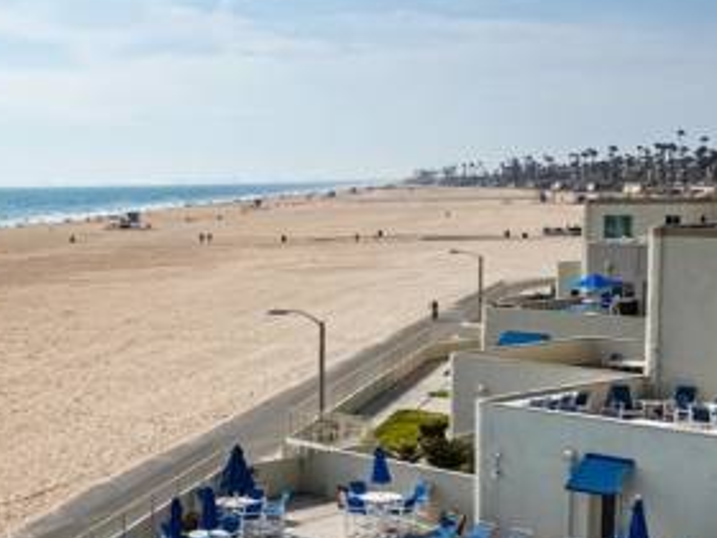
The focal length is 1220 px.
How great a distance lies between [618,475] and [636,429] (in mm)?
978

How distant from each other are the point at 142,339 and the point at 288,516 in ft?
97.4

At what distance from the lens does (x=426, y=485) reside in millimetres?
28170

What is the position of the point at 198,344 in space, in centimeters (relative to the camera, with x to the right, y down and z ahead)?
(-739, 349, 5591)

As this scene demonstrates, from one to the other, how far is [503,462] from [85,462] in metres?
13.1

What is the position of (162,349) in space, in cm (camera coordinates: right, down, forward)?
(-883, 363, 5447)

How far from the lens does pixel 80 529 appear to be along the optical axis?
27.7 meters

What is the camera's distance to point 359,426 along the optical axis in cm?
3512

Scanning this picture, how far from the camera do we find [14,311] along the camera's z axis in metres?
69.9

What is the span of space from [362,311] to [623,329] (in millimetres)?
33112

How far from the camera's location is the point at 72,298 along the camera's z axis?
76.1 meters

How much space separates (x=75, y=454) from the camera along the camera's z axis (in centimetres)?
3520

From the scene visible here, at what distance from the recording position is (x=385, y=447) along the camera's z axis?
3364 cm

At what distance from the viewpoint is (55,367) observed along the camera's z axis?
5002 centimetres

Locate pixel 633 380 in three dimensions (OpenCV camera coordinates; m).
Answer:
(6.34, 2.68, 29.93)

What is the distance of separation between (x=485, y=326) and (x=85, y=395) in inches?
573

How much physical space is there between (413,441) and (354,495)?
5.75 metres

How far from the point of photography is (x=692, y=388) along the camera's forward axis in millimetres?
29503
